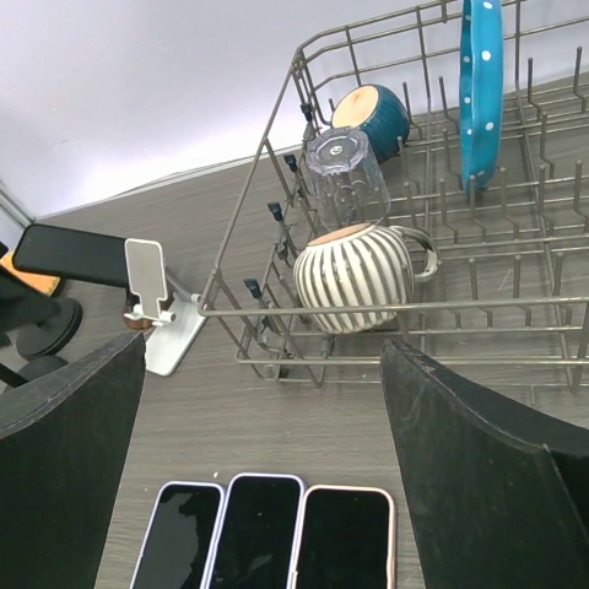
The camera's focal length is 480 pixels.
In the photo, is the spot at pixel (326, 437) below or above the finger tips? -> In the photo, the spot at pixel (326, 437) is below the finger tips.
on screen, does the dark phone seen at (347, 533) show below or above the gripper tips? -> In the camera image, the dark phone seen at (347, 533) is below the gripper tips.
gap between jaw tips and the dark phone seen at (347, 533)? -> It measures 284 mm.
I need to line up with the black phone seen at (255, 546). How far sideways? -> 8 mm left, roughly.
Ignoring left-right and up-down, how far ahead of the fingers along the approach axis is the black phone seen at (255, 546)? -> Approx. 11 mm.
